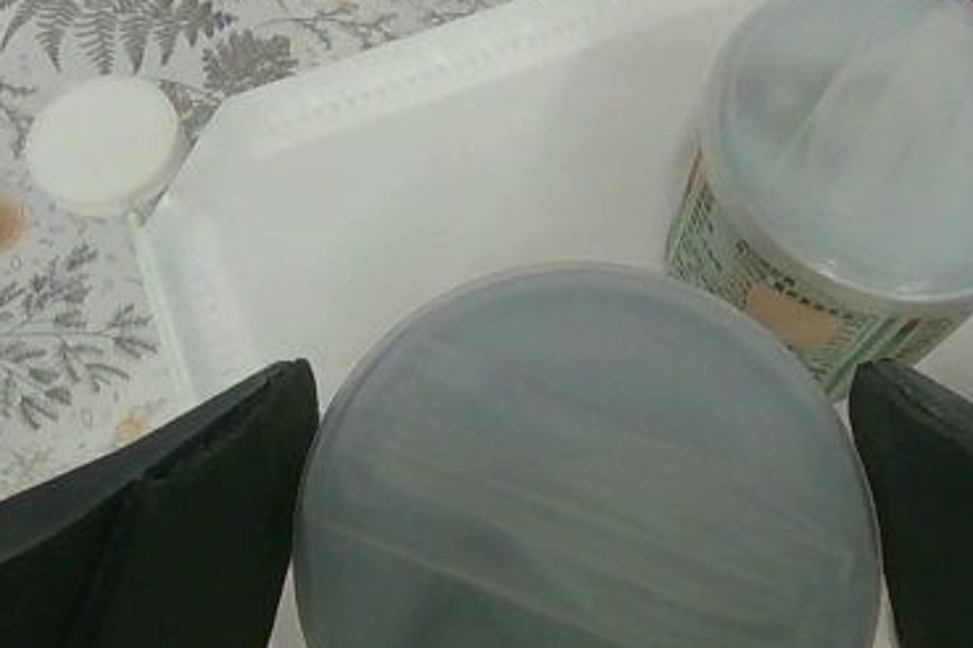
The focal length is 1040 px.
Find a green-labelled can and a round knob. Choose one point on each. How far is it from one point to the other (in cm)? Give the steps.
Green-labelled can: at (892, 146), depth ~ 17.8 cm
Round knob: at (101, 146), depth ~ 23.9 cm
Gap in the image plane ~ 16.6 cm
Depth gap = 23.9 - 17.8 = 6.1 cm
Total distance = sqrt(gap in the image plane**2 + depth gap**2) = sqrt(16.6**2 + 6.1**2) = 17.7 cm
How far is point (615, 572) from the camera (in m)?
0.122
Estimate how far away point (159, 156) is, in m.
0.238
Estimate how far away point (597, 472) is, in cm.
12.6
